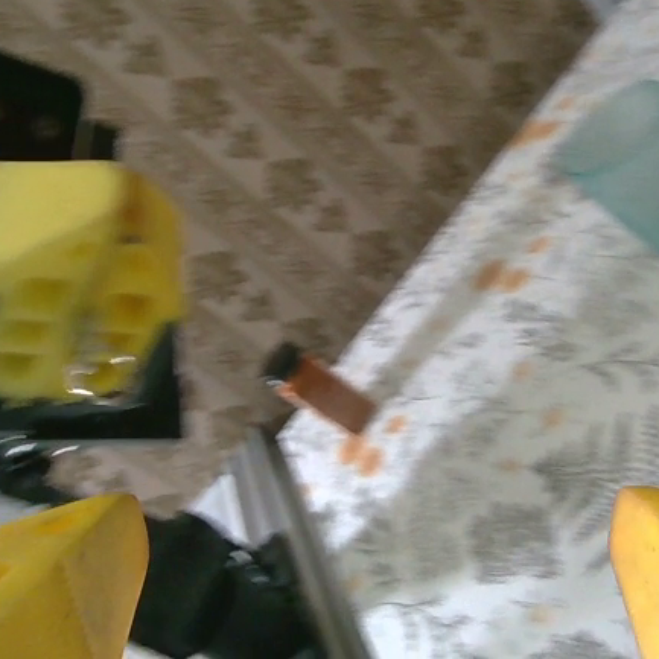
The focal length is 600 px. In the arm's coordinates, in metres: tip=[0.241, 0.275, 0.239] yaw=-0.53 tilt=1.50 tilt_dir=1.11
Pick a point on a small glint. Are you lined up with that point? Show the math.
Small glint: pixel (93, 375)
Going straight down, the gripper lands: below the picture
Error right in the picture ~ -0.066 m
Error up in the picture ~ 0.061 m
Picture right, in the arm's axes = (cos(yaw), sin(yaw)) = (cos(-0.53), sin(-0.53)) = (0.863, -0.506)
Picture up, in the arm's axes = (-sin(yaw), cos(yaw)) = (0.506, 0.863)
Move = error right * picture right + error up * picture up = -0.066 * (0.863, -0.506) + 0.061 * (0.506, 0.863) = (-0.026, 0.086) m
Goal = tip + move = (0.241, 0.275) + (-0.026, 0.086) = (0.215, 0.361) m
Length of the move = sqrt((-0.026)**2 + 0.086**2) = 0.090 m
Lined up (within 0.02 m)? 0.090 >= 0.02, so no
